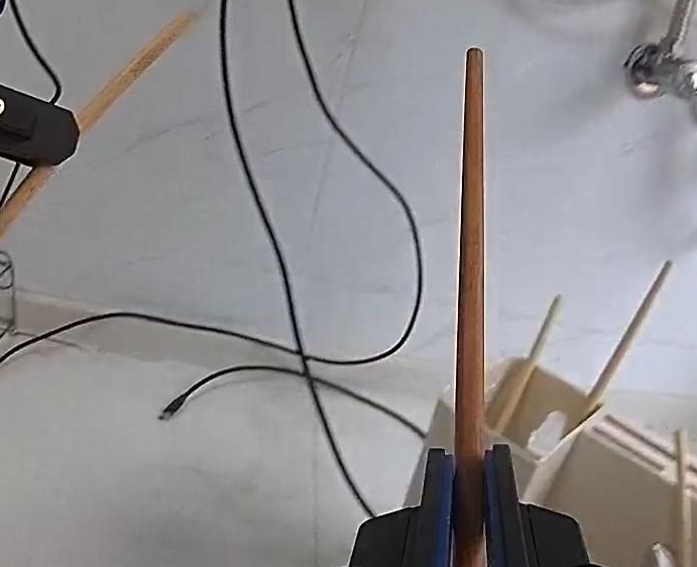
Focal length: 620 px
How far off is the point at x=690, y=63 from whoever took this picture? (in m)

The camera is 0.385 meters from the point at x=690, y=63.

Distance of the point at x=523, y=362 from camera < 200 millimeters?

No.

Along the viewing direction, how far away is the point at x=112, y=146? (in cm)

I'd estimate 48.0 centimeters.

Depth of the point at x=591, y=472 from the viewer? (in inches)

Close to 10.2 inches.

